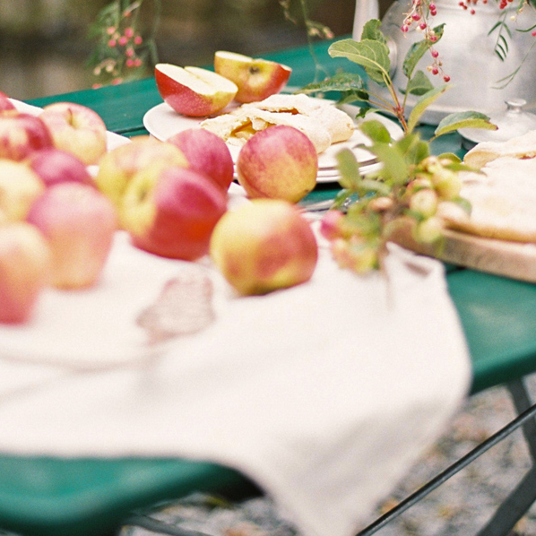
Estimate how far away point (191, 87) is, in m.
1.432
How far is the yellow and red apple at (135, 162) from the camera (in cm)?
103.3
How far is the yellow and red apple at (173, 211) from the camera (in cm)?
96.3
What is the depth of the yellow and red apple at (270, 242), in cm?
90.0
